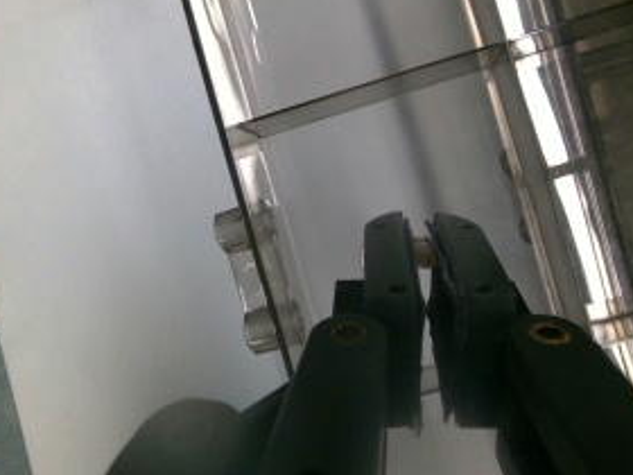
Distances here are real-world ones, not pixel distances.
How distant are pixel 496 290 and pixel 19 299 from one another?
20.8 centimetres

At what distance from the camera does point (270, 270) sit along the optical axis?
0.385 feet

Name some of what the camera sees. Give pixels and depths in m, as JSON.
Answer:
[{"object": "divider", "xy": [383, 89], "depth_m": 0.191}]

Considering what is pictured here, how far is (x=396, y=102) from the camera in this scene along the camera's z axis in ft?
0.624

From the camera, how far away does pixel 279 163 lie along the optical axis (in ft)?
0.651

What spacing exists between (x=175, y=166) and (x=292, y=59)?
0.064 m

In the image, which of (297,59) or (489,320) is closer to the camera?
(489,320)

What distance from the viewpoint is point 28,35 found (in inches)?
8.38

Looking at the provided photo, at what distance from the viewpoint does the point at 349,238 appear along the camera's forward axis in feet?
0.641

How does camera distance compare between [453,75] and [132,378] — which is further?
[132,378]

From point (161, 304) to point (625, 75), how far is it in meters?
0.200

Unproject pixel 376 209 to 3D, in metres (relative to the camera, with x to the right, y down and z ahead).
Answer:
(0.024, -0.011, 0.193)

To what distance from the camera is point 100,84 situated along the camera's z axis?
209 millimetres

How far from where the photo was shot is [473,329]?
0.239 ft

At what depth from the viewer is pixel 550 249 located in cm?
17.8

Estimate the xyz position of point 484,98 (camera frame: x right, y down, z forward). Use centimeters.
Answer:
(6.6, -5.5, 18.5)

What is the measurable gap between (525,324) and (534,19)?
0.154 metres

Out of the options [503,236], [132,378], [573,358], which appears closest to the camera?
[573,358]
